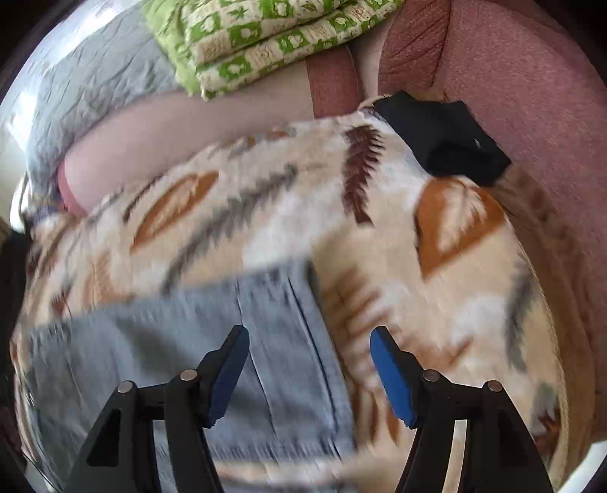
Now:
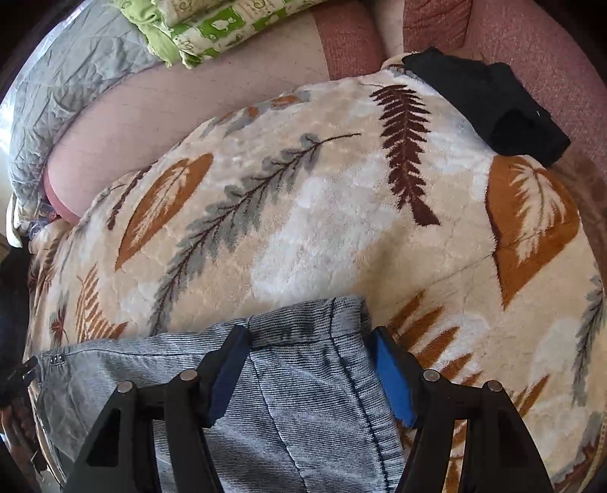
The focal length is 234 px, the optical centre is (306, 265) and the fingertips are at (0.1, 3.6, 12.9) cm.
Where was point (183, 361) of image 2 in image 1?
[188, 315]
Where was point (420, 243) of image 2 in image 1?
[357, 237]
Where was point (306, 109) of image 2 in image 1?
[292, 143]
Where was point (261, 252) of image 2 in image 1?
[250, 241]
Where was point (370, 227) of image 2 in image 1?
[324, 227]
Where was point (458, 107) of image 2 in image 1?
[408, 143]
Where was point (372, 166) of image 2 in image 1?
[331, 188]
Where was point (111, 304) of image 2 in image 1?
[124, 280]
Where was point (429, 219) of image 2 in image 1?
[367, 223]
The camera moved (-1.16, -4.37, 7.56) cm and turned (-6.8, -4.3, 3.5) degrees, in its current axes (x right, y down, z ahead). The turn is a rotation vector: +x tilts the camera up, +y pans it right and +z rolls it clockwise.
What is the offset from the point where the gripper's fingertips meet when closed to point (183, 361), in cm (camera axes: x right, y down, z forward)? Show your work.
In image 1: (188, 315)
Lens distortion: too large to triangulate
Estimated depth ≈ 13.8 cm
Right of the camera ≈ -8.6 cm
Down from the camera ≈ 6.8 cm
Offset = (right, down, depth) - fingertips = (-8.6, 6.8, 13.8) - (0.1, 3.6, 12.9) = (-8.7, 3.2, 0.9) cm
Between the fingers? no
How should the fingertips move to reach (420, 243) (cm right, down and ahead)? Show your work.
In image 1: (357, 237)
Lens distortion: too large to triangulate
Estimated depth ≈ 14.6 cm
Right of the camera ≈ 7.9 cm
Down from the camera ≈ -1.5 cm
Offset = (right, down, depth) - fingertips = (7.9, -1.5, 14.6) - (0.1, 3.6, 12.9) = (7.8, -5.1, 1.7) cm
Between the fingers? no
